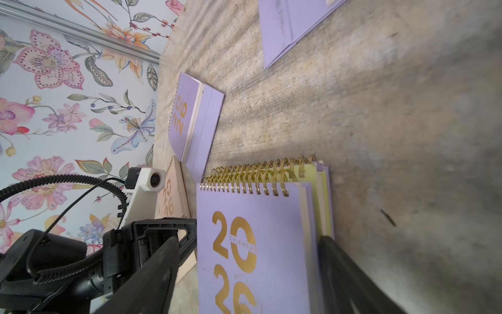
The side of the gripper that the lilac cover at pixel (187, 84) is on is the left.
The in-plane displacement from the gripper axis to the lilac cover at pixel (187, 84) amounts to 4.7 inches to the left and 1.6 inches up.
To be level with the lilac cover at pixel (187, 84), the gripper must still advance 12.2 inches.
